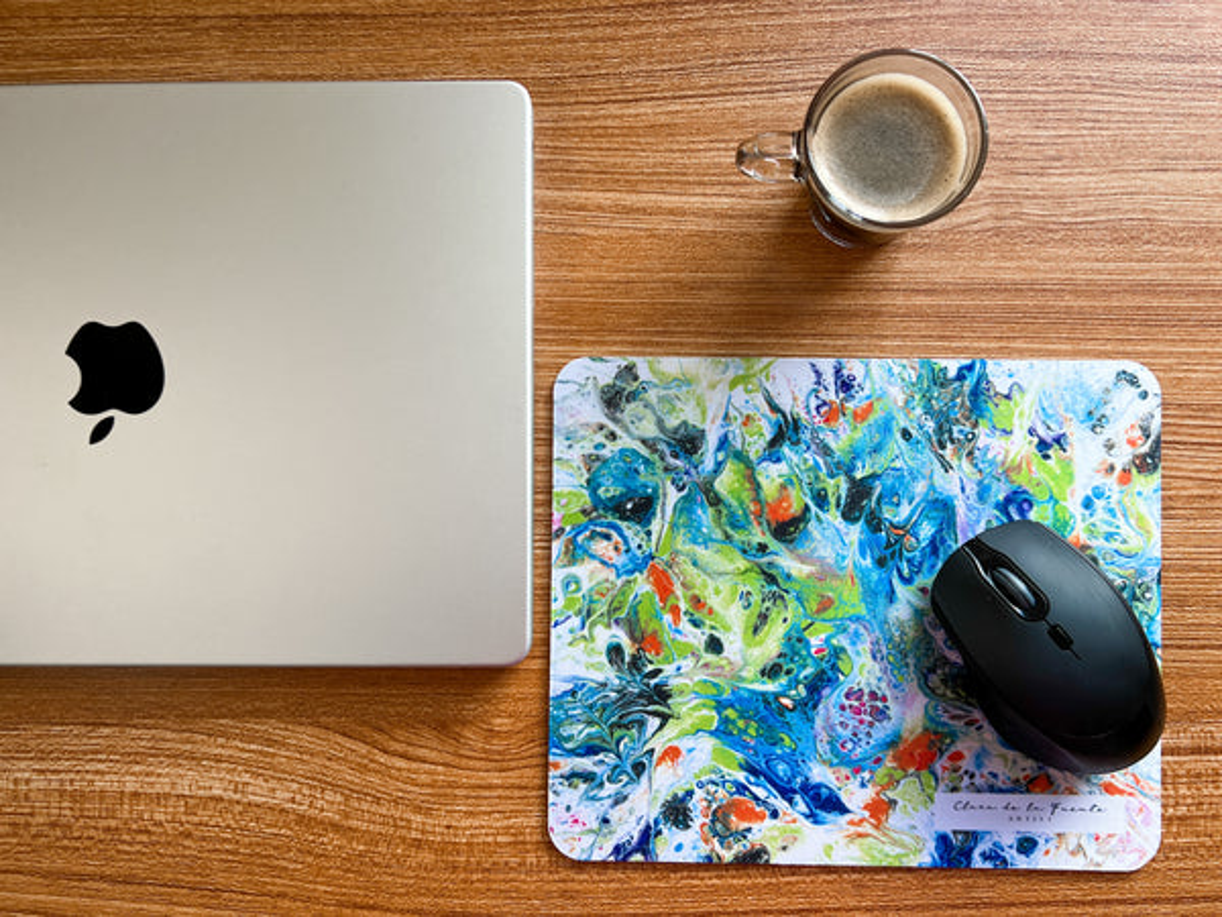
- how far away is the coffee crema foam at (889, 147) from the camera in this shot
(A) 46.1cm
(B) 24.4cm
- (A)
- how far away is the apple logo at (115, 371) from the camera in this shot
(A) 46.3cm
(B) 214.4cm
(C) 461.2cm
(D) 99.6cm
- (A)
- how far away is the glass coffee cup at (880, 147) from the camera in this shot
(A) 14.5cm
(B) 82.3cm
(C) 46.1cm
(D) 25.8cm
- (C)
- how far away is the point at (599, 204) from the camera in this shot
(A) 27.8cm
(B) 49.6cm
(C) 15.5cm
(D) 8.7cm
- (B)
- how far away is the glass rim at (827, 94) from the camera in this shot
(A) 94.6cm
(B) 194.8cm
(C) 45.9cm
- (C)
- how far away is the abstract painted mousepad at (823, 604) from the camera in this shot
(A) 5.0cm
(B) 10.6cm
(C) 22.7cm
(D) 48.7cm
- (D)
